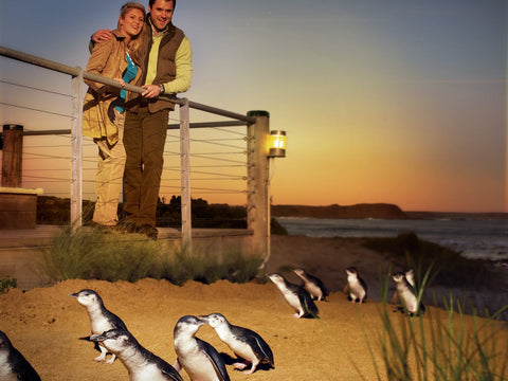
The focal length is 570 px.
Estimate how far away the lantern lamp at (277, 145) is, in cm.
723.0
